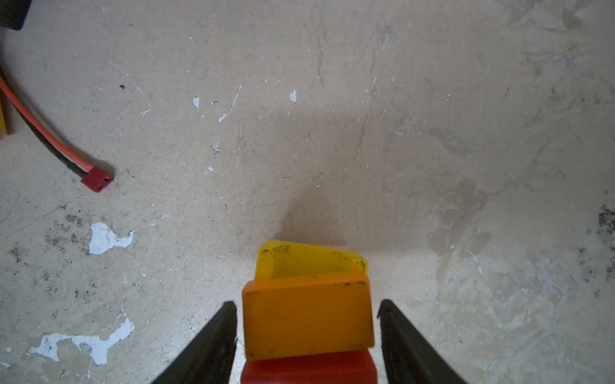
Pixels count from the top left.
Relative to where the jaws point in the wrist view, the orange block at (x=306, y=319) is 3 mm down.
